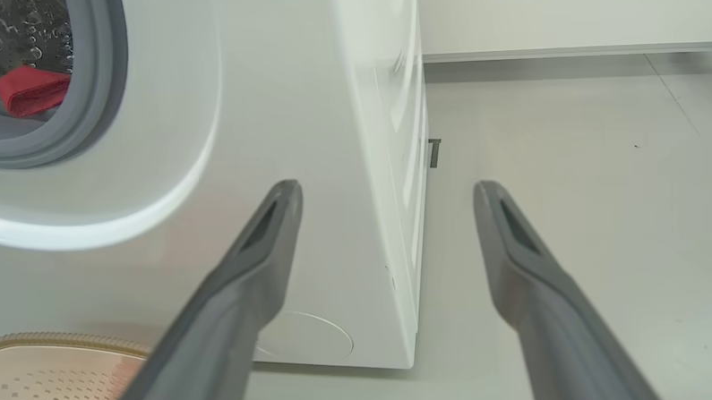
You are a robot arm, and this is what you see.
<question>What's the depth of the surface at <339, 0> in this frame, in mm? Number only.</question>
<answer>201</answer>
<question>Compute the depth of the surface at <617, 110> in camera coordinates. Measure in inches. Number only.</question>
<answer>29.1</answer>
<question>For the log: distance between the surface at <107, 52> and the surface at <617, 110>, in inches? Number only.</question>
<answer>30.4</answer>
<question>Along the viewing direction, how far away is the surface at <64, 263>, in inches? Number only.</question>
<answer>15.5</answer>
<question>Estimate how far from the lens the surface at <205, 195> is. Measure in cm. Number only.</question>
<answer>30.4</answer>
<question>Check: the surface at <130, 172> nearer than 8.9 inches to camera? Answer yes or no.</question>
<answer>no</answer>
